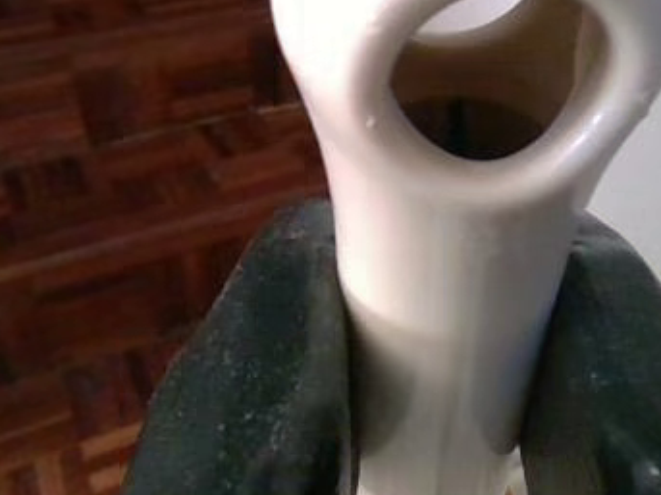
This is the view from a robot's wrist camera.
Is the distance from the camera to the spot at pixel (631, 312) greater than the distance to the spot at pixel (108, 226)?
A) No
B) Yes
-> A
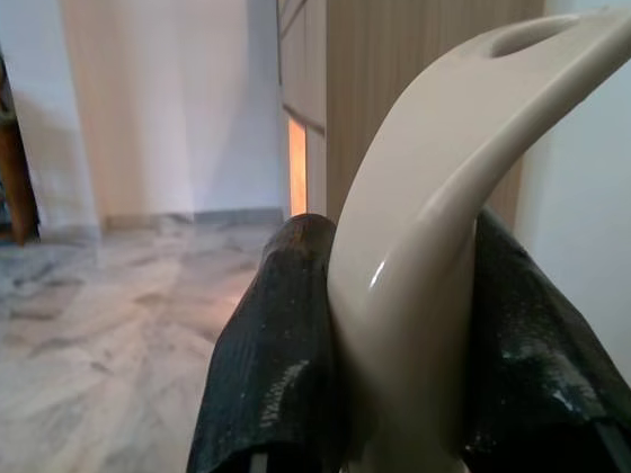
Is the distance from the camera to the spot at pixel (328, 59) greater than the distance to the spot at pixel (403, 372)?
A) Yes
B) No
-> A
